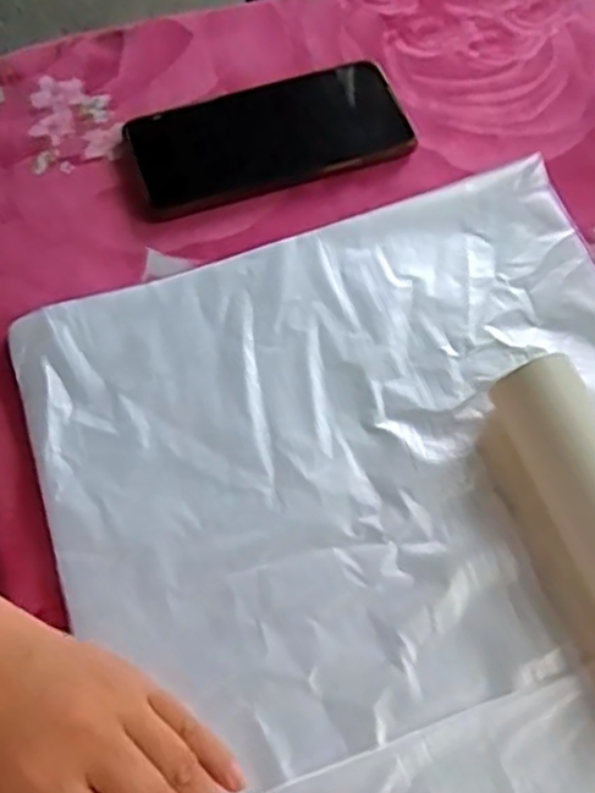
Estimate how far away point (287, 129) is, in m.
0.467
